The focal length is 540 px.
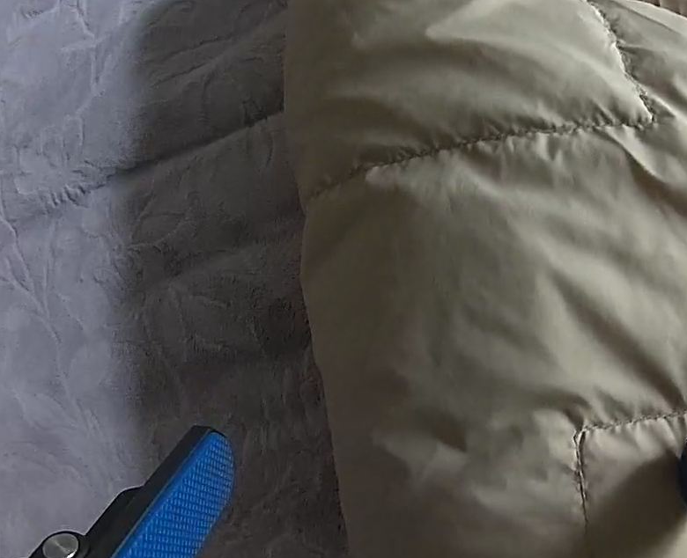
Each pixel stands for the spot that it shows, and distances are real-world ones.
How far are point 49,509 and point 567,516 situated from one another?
0.235 meters

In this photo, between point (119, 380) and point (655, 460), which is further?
point (119, 380)

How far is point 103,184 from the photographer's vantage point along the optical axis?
0.266 m

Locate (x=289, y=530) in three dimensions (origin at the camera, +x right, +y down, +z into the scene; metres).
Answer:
(-0.027, 0.105, 0.214)

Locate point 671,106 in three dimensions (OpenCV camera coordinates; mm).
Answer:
(83, -46, 117)

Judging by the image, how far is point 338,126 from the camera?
0.482 feet

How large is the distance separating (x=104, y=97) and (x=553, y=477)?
0.936 feet

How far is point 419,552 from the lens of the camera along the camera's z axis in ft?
0.374

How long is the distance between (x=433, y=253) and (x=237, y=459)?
147 mm

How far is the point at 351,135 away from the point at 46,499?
0.223 metres

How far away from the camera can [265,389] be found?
235mm

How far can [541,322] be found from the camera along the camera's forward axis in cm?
11.1

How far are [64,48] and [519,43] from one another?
0.283m

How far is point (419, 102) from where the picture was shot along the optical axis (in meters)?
0.133

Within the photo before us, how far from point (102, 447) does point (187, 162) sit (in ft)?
0.467

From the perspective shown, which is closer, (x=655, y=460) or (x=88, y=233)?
(x=655, y=460)

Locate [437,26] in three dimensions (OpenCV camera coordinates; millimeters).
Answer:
(23, -68, 134)

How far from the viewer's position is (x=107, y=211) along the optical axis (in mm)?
263

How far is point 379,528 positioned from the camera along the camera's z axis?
4.84 inches

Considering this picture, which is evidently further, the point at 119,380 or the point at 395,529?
the point at 119,380

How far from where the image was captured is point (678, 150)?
113mm
